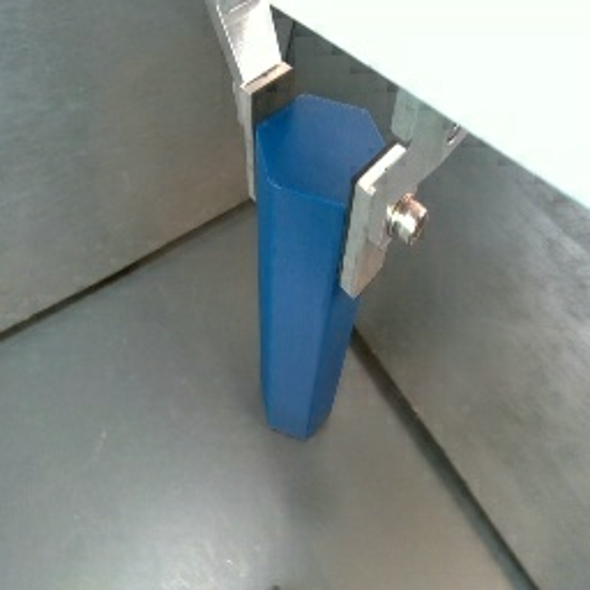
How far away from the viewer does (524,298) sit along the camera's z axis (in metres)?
0.209

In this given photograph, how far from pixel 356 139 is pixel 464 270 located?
5.14 inches

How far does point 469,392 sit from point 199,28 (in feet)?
0.931

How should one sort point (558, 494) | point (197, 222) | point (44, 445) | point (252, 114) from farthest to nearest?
point (197, 222) → point (44, 445) → point (558, 494) → point (252, 114)

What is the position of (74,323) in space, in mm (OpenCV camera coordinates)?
(-158, 15, 265)

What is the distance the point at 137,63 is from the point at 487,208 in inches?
10.24

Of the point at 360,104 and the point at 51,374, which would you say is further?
the point at 360,104

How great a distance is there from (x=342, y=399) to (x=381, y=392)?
0.028 m

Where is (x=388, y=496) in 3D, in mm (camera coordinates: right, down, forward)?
(62, 92, 222)

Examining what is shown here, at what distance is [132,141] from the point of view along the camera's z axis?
0.902 ft

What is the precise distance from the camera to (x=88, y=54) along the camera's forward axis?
0.257 metres

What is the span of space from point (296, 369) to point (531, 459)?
0.140 metres

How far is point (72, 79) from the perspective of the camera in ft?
0.833

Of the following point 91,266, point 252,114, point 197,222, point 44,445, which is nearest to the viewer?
point 252,114

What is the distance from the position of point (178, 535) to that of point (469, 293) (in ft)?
0.676

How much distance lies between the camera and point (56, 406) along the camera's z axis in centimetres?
23.6

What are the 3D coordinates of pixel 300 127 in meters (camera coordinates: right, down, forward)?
(0.005, -0.048, 0.136)

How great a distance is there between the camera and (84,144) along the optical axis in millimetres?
261

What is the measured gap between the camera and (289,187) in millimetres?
118

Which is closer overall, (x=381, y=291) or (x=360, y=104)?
(x=381, y=291)

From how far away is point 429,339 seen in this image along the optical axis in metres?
0.235

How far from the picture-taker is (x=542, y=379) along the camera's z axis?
0.201 m

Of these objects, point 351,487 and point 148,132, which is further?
point 148,132
